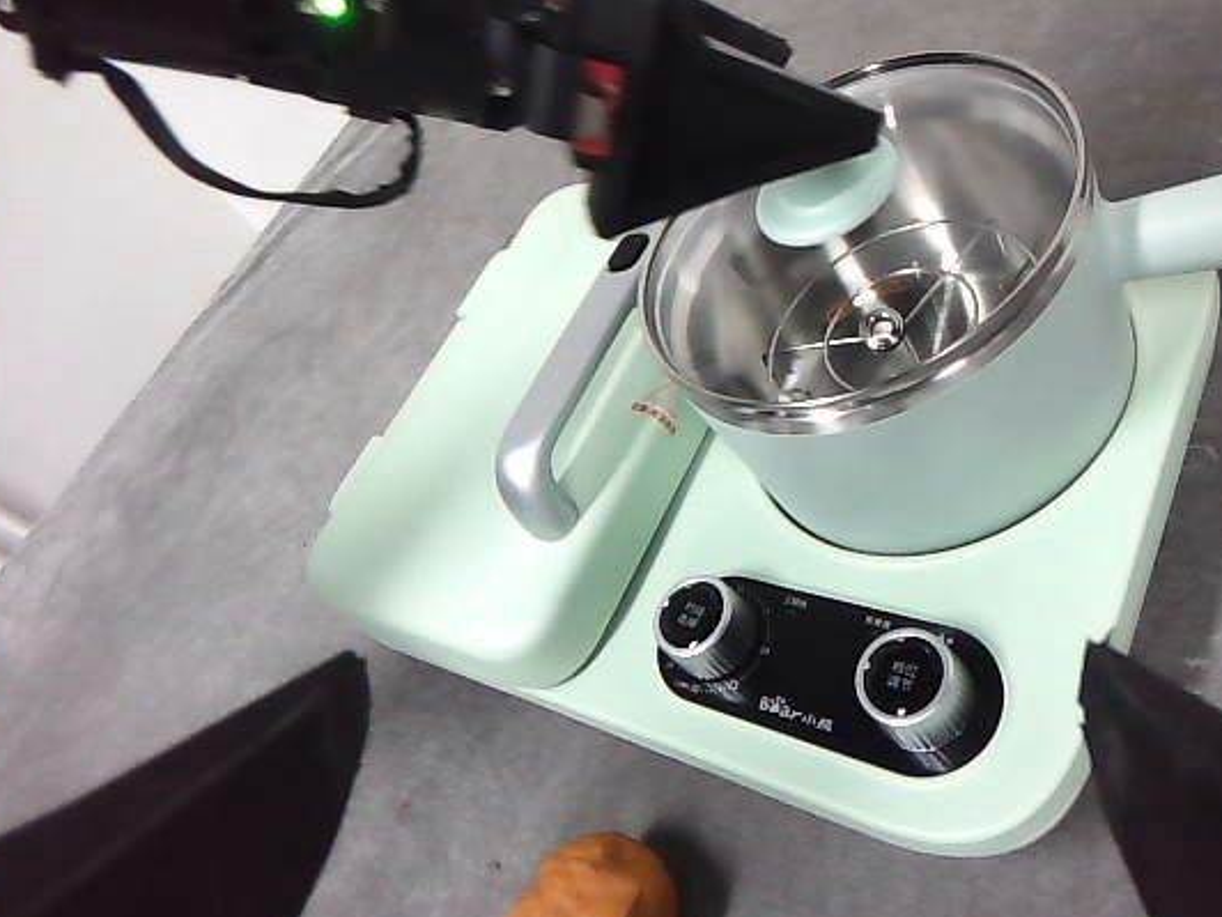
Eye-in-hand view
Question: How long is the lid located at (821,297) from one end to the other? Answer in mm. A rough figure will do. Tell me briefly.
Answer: close to 153 mm

